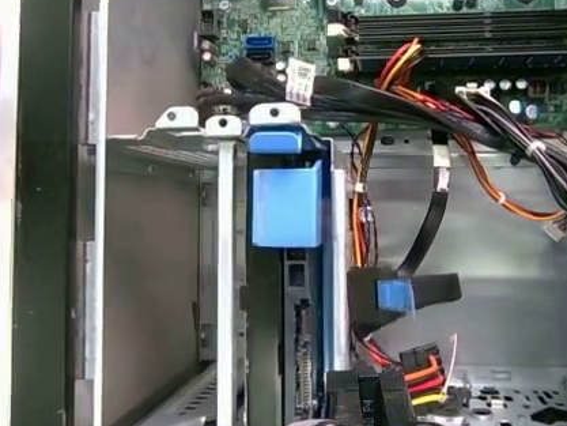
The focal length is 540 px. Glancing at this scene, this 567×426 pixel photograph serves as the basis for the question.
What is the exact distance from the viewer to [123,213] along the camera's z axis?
0.243 meters

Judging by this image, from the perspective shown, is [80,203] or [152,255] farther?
[152,255]

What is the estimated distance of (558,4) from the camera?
290 millimetres

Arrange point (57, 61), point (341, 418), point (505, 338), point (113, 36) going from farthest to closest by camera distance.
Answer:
point (505, 338) → point (113, 36) → point (57, 61) → point (341, 418)

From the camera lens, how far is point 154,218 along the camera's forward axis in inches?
10.88

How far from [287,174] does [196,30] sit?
0.584ft

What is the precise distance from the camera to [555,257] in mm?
309

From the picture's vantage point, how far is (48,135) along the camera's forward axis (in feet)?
0.583

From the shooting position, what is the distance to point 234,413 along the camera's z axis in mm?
190

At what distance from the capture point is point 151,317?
268 millimetres

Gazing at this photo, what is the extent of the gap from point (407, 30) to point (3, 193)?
0.931 feet

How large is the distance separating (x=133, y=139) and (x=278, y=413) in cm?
10.6

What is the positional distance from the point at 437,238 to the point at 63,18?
0.232m

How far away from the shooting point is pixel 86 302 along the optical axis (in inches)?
7.19

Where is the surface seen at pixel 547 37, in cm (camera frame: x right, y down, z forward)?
(15.0, -10.0, 28.8)

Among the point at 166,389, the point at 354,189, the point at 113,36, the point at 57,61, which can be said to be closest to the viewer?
the point at 57,61

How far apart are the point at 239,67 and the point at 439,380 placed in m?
0.177

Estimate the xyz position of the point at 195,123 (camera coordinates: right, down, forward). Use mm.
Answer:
(-30, -31, 185)

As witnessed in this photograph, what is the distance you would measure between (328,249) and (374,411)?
0.060 m

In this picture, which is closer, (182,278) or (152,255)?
(152,255)

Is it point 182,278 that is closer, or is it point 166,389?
point 166,389

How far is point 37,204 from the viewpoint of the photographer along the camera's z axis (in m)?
0.178

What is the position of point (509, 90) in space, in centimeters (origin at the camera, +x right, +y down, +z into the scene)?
(12.8, -6.9, 29.1)
